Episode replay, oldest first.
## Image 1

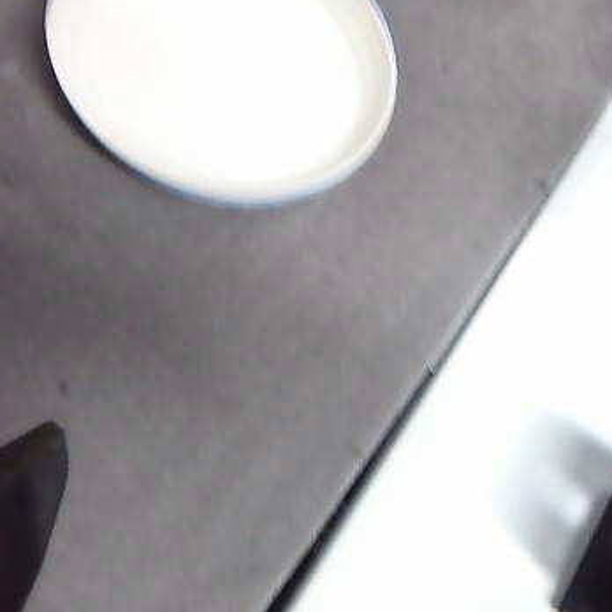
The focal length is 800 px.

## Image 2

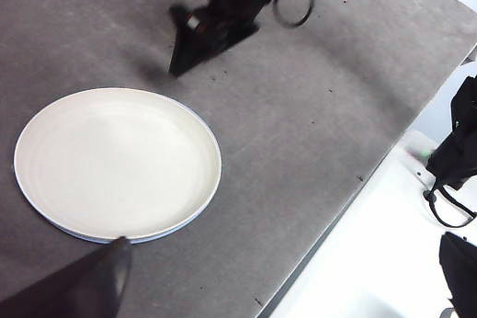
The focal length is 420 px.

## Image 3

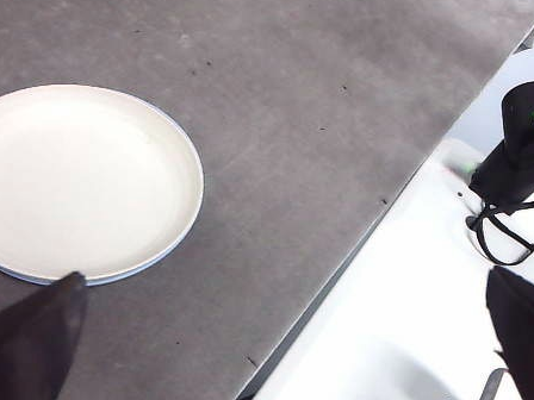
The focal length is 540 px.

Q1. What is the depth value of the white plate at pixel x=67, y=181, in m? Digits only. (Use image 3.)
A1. 0.472

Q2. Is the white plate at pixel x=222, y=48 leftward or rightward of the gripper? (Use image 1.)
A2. left

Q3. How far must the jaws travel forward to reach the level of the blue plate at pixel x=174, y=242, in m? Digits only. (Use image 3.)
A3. 0.294

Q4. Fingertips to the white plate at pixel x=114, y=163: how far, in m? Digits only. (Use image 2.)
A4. 0.398

